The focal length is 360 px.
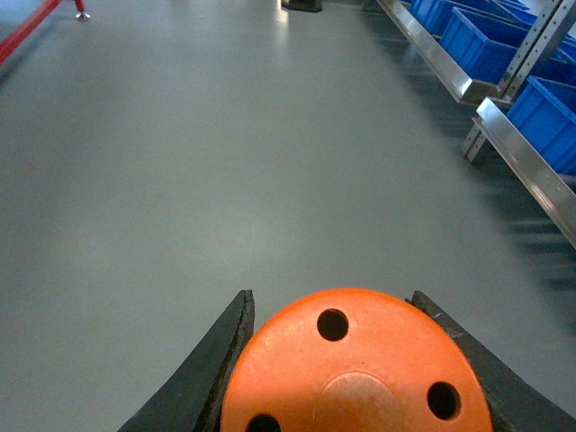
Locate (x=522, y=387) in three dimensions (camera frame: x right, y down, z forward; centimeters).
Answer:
(4.0, 2.9, 6.3)

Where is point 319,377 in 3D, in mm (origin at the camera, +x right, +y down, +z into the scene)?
(4, 27, 63)

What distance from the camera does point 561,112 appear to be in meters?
1.179

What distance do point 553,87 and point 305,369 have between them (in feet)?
5.607

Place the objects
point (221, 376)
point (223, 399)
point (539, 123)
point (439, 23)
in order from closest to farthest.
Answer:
point (223, 399) → point (221, 376) → point (539, 123) → point (439, 23)

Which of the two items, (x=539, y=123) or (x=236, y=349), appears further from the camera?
(x=539, y=123)

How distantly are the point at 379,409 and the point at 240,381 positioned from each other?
24 millimetres

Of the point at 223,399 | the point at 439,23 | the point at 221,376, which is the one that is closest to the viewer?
the point at 223,399

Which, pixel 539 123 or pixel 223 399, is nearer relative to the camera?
pixel 223 399

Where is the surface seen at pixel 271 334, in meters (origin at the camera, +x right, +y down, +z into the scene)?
(-0.004, 0.022, 0.071)

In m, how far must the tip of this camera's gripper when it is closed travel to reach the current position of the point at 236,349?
0.032

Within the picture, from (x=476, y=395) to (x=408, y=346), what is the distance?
1.5 cm

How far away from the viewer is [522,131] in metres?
1.327

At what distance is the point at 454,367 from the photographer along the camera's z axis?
6.7 cm

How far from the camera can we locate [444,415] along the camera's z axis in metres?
0.067

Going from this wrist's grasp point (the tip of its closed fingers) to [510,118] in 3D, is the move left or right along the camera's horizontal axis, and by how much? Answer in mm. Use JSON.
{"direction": "right", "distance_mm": 827}

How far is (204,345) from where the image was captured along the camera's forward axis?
7.5 centimetres

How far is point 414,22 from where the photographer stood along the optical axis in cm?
201.3

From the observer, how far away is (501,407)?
62 mm

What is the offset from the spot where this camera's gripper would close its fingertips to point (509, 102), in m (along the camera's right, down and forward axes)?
(0.898, -0.533, 1.400)

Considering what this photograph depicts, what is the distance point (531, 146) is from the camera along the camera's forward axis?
1.266m

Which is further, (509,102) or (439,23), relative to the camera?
(439,23)

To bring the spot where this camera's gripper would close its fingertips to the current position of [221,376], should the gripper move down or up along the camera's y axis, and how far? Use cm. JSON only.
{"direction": "down", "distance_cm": 2.2}

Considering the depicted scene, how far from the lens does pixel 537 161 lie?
48.78 inches

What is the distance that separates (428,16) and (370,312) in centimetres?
232.4

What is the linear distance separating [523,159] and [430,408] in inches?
58.67
